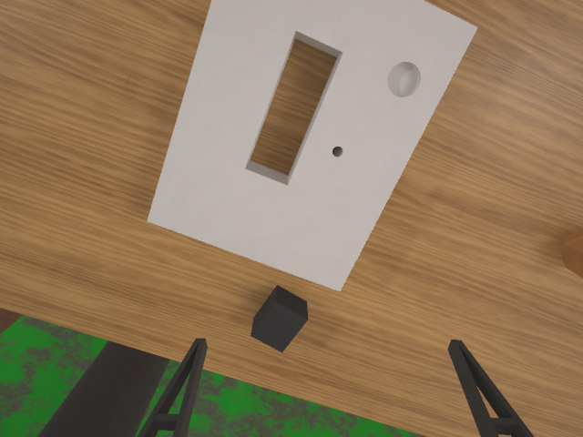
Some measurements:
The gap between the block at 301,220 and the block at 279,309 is 1.0 inches.
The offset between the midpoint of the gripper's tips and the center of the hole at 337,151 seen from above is 2.3 inches.
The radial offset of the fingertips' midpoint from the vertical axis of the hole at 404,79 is 4.3 inches.
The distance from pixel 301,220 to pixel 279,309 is 2.7 inches.
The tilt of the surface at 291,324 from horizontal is 0°.
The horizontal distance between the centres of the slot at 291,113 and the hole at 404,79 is 2.6 inches.
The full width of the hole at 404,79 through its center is 0.7 inches.
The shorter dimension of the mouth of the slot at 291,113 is 1.1 inches.
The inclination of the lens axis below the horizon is 71°.
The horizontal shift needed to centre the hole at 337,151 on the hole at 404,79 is 2.1 inches.
